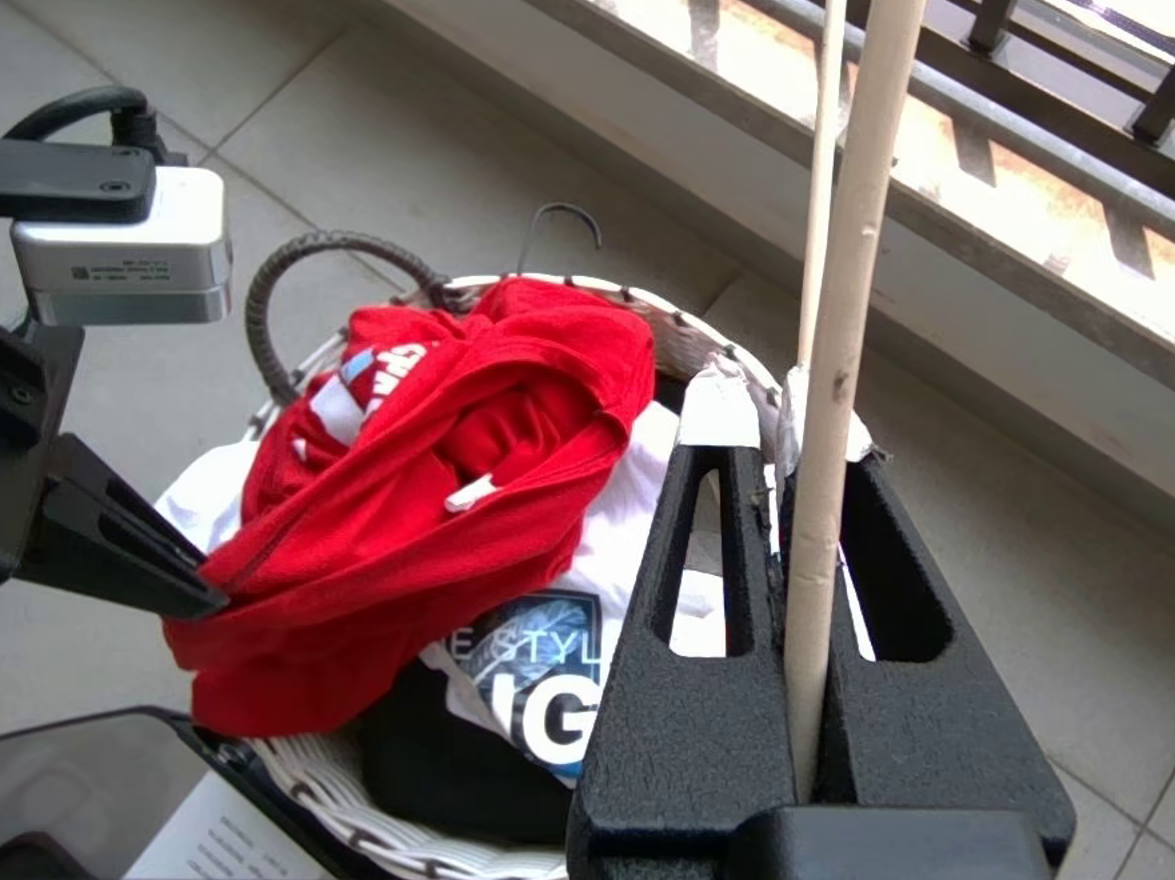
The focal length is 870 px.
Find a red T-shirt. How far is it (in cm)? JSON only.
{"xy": [423, 503], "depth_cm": 43.3}
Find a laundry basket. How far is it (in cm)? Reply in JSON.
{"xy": [395, 836], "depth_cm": 45.5}
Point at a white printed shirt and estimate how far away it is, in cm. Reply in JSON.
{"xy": [543, 690], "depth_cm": 45.4}
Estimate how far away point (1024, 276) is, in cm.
62.3
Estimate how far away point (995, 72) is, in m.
0.602
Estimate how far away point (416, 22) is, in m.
0.970
